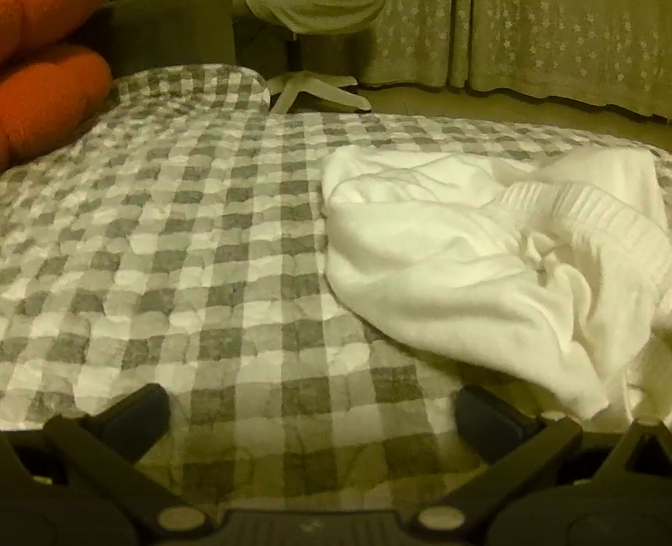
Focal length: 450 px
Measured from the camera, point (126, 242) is 22.5 centimeters away.
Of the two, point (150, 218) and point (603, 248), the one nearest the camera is point (603, 248).
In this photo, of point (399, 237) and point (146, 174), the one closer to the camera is point (399, 237).
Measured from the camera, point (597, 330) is 12.9 centimeters away.
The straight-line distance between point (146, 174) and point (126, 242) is 7.7 centimeters.
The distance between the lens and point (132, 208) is 25.1 centimeters.
